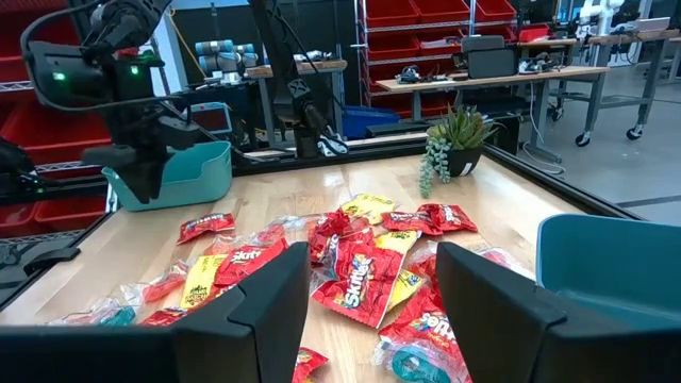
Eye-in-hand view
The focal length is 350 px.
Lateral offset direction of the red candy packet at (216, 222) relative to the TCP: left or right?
left
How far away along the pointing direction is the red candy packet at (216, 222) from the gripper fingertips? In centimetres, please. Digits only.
36.6
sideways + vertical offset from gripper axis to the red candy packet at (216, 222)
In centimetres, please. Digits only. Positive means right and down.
[-19.8, 16.2]
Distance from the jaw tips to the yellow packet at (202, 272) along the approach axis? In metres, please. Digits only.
0.232
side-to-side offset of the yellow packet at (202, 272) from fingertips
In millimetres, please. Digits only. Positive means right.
-167
